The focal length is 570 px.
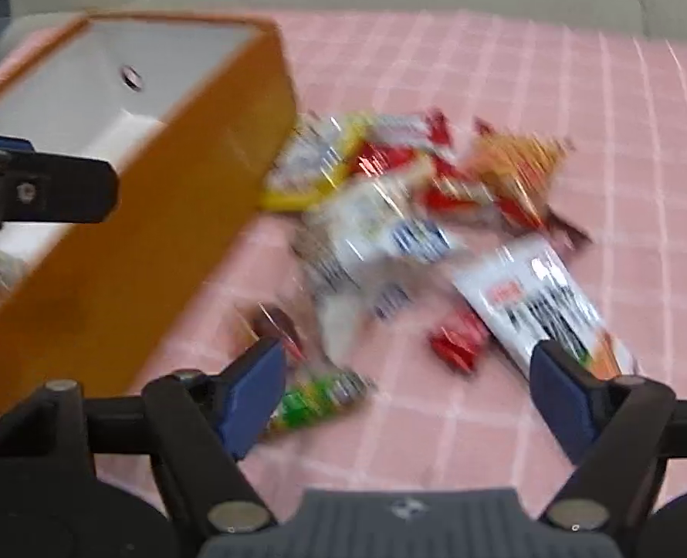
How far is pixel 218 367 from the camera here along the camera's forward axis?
1.095 feet

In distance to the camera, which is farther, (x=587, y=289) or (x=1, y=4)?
(x=1, y=4)

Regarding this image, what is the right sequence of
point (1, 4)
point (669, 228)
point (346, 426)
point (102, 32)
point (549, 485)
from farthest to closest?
point (1, 4) > point (102, 32) > point (669, 228) > point (346, 426) > point (549, 485)

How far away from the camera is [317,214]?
1.090 feet

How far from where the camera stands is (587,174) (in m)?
0.386

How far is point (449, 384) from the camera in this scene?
0.306 m

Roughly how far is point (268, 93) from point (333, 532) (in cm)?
35.8

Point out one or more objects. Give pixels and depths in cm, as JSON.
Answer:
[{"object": "white flat pack", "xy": [539, 311], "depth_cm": 30.1}]

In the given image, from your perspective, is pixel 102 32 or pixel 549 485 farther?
pixel 102 32

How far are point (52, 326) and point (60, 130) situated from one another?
0.271 m

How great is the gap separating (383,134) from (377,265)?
142 mm

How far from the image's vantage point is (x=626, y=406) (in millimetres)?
82

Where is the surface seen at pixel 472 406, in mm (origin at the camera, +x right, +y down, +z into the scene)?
(67, 68, 296)

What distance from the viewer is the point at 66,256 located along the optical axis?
26.2 cm

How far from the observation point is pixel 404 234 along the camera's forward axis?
11.97 inches

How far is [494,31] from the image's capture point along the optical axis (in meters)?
0.538

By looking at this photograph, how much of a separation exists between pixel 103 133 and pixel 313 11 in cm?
28.3

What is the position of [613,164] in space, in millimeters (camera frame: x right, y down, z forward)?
(199, -83, 389)
